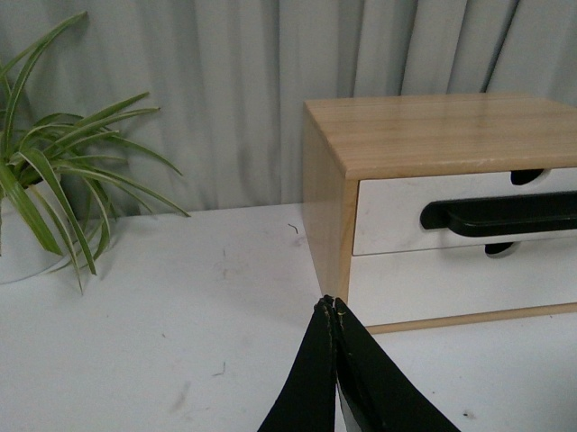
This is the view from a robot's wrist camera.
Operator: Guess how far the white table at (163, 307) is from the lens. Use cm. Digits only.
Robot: 45.7
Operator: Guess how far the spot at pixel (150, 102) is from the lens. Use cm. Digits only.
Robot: 54.5
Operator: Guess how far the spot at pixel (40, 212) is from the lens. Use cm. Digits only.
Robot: 43.9
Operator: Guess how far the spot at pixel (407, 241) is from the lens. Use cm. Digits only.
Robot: 34.2
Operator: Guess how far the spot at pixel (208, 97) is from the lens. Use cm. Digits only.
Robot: 55.3
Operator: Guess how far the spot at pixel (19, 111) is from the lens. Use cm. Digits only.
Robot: 52.0
